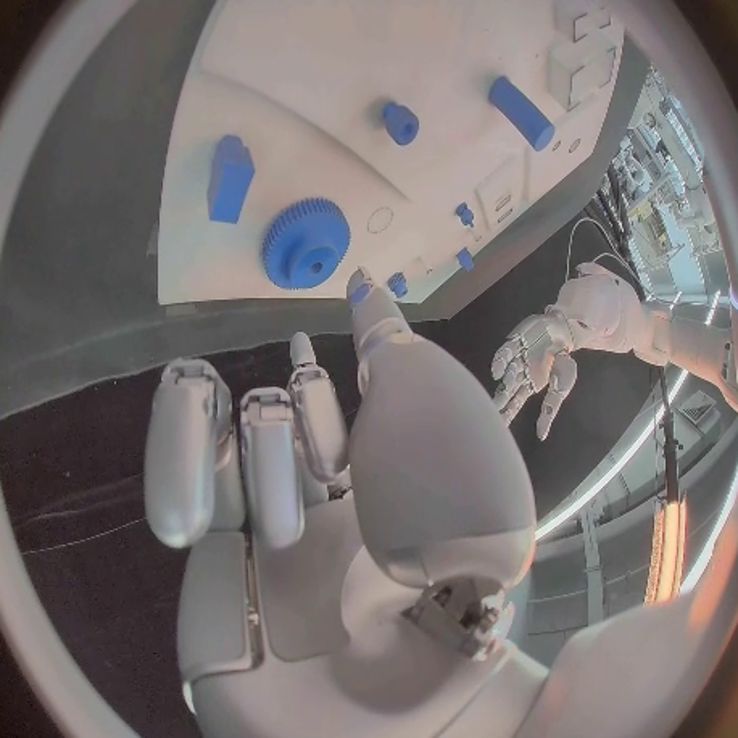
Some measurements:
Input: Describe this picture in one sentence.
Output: A pale robot hand is seen up close in front of a white board fitted with blue parts, including a large gear, with another robot hand off to the right.
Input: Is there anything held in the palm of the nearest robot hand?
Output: No, its palm is empty.
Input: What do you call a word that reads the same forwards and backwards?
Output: A palindrome
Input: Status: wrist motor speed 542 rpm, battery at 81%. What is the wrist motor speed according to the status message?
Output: 542 rpm
Input: The blue block at (231, 178) vs the point at (192, 316): is the first one nearer the camera? Answer yes or no.
Output: yes
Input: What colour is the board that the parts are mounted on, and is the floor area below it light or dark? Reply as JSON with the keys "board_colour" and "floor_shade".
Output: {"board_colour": "white", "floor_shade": "dark"}
